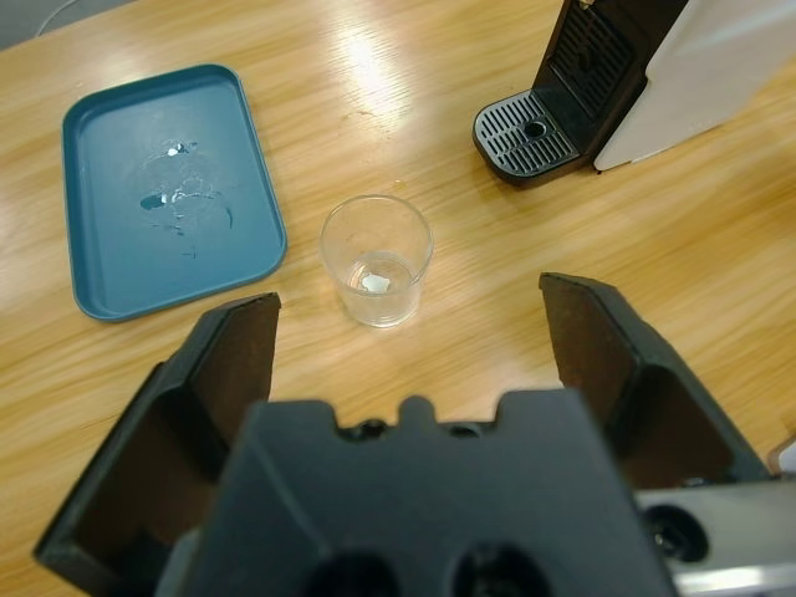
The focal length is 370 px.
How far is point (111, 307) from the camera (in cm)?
29.7
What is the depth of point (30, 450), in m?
0.266
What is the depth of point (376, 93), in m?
0.368
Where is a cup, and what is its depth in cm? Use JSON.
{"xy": [377, 243], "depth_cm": 32.2}
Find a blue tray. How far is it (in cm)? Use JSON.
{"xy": [175, 220], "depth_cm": 32.0}
